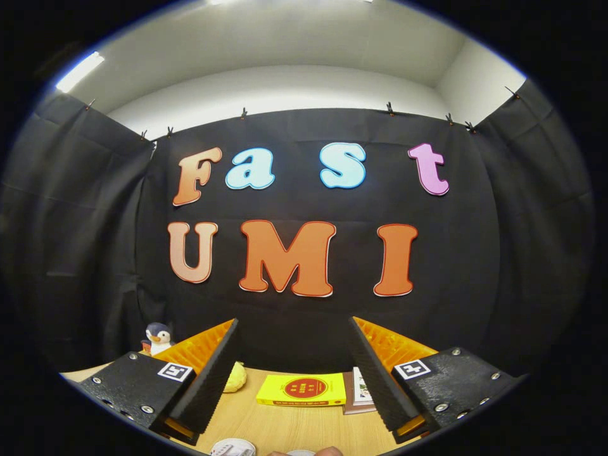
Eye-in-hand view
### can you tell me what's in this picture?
a fisheye view past two gripper fingers of a wooden table with a few items on it, including a penguin toy and a yellow box, in front of a black backdrop with colorful letters spelling "fast umi".

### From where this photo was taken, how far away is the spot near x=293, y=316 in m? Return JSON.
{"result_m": 0.743}

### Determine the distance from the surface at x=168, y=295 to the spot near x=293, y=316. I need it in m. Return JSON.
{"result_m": 0.686}

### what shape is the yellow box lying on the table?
rectangular

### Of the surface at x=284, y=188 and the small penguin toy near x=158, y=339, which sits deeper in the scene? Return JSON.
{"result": "surface at x=284, y=188"}

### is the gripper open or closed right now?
it's open

